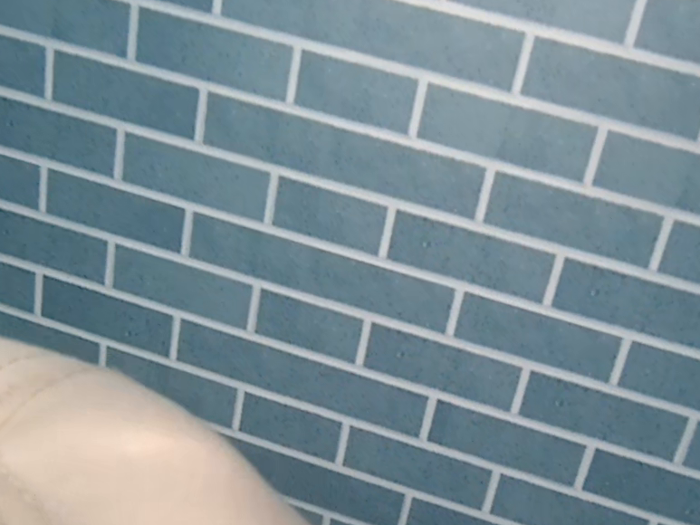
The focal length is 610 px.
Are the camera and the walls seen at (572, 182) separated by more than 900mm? no
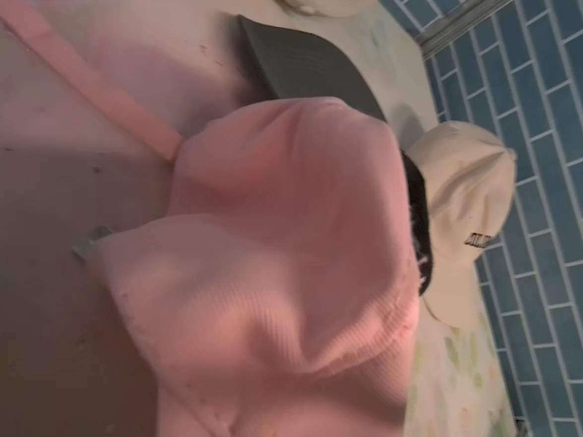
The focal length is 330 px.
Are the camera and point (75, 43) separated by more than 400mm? no
